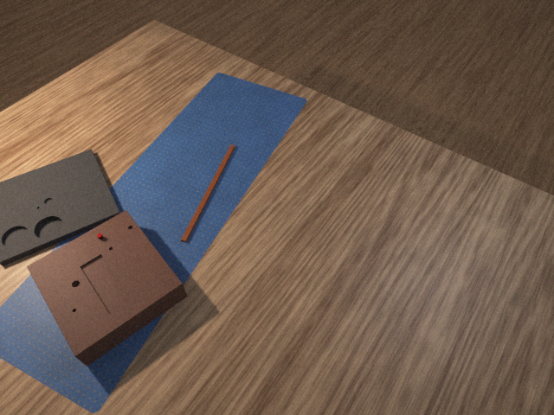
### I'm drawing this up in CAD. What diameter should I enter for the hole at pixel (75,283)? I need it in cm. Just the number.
1.1

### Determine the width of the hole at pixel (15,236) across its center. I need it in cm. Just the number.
4.0

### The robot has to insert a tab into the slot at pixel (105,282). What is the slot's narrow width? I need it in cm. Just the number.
3.3

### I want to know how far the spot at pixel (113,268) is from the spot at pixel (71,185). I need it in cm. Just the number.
22.2

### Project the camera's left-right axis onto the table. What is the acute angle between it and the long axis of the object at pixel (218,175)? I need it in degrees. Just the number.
73

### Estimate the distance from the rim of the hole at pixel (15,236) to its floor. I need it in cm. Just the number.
0.7

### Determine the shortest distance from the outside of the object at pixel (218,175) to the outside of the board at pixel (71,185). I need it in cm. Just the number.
11.8

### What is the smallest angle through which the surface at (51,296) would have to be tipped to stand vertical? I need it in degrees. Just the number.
90

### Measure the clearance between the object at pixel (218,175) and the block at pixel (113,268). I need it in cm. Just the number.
4.4

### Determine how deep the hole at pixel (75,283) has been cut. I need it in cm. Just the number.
0.7

